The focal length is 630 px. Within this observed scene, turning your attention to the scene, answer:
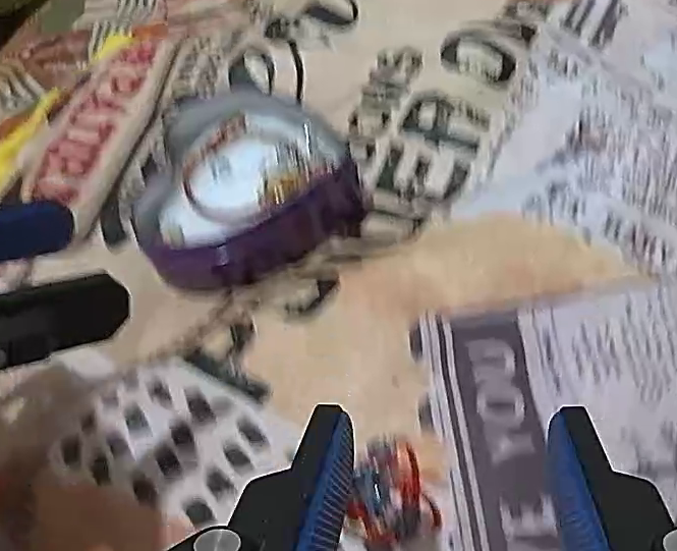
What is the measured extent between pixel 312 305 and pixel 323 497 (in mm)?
127

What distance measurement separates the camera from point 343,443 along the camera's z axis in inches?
4.54

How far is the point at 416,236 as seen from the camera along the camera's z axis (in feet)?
0.828

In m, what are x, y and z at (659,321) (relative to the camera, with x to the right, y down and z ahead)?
(0.114, 0.017, 0.204)

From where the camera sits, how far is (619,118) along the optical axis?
26.8 centimetres

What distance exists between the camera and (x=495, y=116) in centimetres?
30.0

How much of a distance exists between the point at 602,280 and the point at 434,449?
0.089 m

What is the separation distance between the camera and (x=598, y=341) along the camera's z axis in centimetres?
20.2

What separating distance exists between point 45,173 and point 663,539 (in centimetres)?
34.7

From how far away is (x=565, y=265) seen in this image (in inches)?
8.52

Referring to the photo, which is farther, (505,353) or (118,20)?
(118,20)

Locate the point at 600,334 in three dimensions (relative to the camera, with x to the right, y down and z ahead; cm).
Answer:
(9.0, 2.1, 20.4)

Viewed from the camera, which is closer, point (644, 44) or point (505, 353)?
point (505, 353)

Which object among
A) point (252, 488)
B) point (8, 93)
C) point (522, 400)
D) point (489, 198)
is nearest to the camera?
point (252, 488)

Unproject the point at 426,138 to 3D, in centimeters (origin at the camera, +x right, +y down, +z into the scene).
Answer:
(4.1, -6.6, 29.4)

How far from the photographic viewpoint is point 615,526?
0.078 meters

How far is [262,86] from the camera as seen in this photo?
34.3 centimetres

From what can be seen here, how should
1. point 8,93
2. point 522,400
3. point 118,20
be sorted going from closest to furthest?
point 522,400
point 8,93
point 118,20

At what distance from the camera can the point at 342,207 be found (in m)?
0.279

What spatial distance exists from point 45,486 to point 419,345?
0.445ft

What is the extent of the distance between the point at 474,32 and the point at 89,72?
261 millimetres

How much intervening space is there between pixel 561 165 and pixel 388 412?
133mm

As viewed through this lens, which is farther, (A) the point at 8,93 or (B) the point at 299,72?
(A) the point at 8,93
